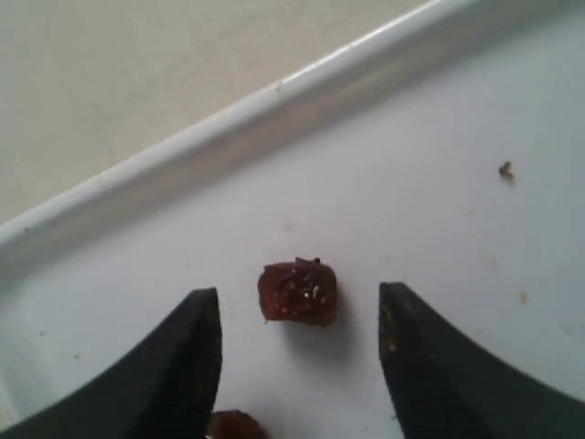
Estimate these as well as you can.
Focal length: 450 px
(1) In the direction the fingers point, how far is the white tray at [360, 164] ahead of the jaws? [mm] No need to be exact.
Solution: about 38 mm
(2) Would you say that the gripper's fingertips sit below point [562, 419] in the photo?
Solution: no
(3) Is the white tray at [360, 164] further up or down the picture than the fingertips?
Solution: up
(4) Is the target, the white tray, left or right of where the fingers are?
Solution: right
